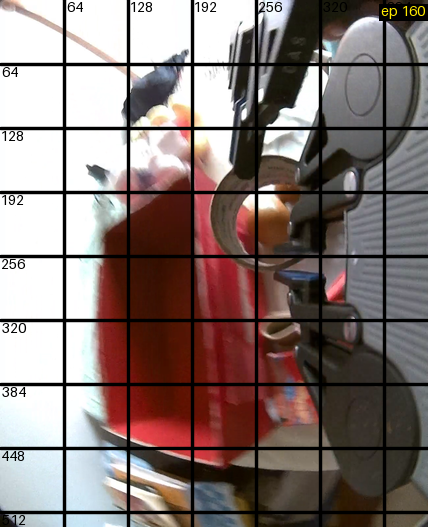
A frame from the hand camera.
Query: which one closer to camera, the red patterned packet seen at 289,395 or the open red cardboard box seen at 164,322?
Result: the red patterned packet
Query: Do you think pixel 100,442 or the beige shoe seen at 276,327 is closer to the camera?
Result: the beige shoe seen at 276,327
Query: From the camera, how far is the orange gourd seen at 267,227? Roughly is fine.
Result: 268 mm
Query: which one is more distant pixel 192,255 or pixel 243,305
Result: pixel 192,255
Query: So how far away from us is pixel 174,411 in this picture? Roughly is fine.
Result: 324 mm
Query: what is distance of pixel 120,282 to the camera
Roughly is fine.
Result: 340 mm
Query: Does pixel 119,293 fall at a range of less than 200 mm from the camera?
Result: no
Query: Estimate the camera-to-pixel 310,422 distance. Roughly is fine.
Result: 181 mm
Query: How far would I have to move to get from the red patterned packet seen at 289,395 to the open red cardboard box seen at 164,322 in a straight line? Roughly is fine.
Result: 240 mm
